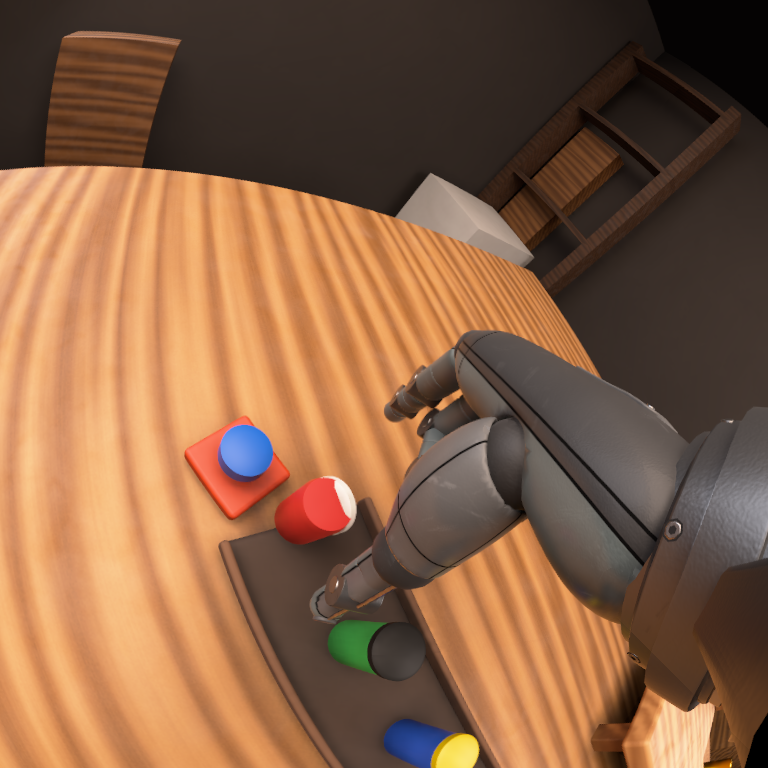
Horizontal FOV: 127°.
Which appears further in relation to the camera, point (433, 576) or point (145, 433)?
point (145, 433)

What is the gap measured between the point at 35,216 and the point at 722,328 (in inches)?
98.89

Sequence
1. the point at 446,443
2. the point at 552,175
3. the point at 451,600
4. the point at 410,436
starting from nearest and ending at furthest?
the point at 446,443 < the point at 451,600 < the point at 410,436 < the point at 552,175

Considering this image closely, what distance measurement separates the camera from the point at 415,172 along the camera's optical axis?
5.661 feet

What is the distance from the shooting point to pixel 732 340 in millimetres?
1208

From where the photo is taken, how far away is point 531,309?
2.717 feet

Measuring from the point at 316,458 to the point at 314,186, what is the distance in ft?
5.651

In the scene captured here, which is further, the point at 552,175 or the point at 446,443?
the point at 552,175

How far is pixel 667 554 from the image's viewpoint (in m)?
0.038

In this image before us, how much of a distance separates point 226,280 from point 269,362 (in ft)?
0.354

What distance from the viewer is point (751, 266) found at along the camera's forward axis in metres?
1.044

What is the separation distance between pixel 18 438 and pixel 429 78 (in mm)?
1871

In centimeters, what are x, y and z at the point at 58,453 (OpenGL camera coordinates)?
(-22.4, -4.8, -15.9)

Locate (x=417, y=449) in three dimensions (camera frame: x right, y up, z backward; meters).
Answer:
(0.035, -0.068, -0.352)

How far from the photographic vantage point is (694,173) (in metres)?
1.092

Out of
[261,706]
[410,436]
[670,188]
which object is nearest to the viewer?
[261,706]

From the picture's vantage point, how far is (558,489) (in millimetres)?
63

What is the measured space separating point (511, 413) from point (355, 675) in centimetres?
23.0

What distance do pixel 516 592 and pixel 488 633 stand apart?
6.6 cm

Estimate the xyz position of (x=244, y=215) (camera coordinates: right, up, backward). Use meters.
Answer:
(-0.185, 0.223, -0.394)

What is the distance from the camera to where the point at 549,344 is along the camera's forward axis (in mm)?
769

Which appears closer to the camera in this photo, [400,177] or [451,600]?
[451,600]

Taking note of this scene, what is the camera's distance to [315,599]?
0.142 meters
